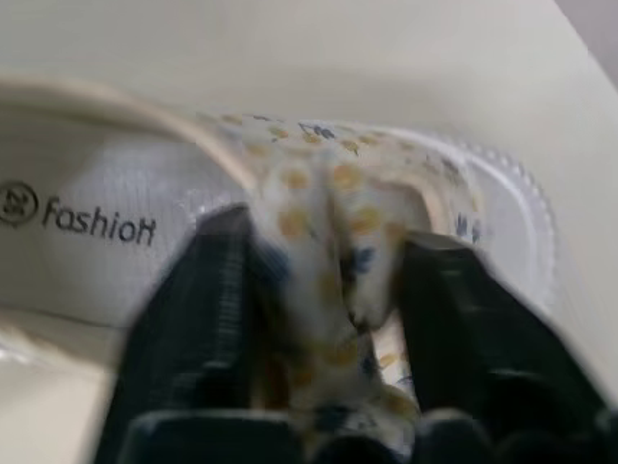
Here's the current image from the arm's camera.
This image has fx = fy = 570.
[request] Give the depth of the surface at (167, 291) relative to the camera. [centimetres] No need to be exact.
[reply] About 7 cm from the camera.
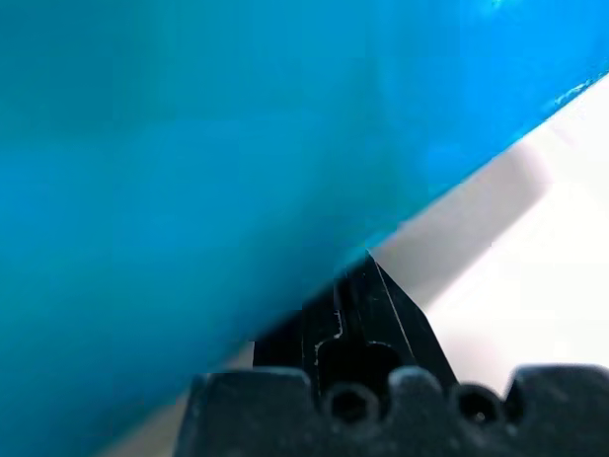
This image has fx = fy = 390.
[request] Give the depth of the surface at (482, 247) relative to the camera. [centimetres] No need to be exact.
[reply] About 13 cm from the camera.
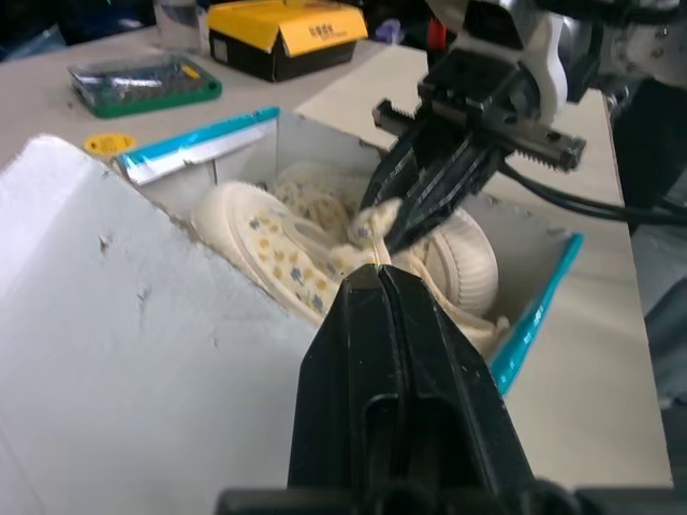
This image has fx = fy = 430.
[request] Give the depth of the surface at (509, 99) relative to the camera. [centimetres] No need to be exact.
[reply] About 18 cm from the camera.
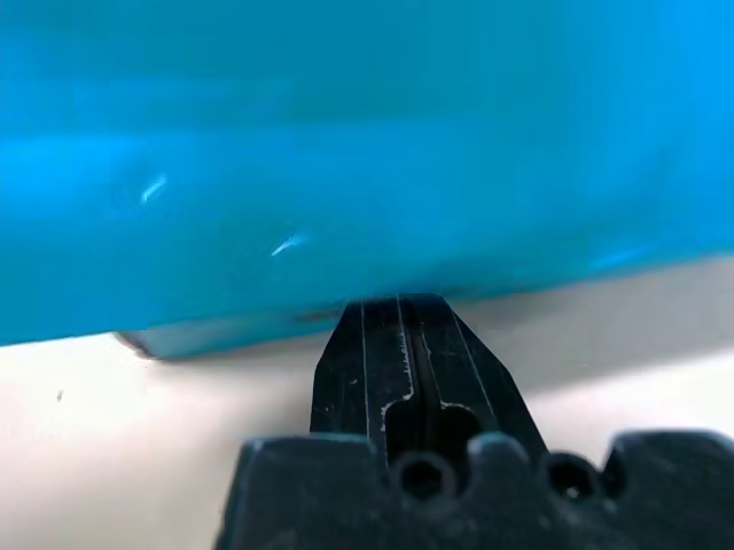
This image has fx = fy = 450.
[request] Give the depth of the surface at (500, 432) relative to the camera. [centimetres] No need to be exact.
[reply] About 6 cm from the camera.
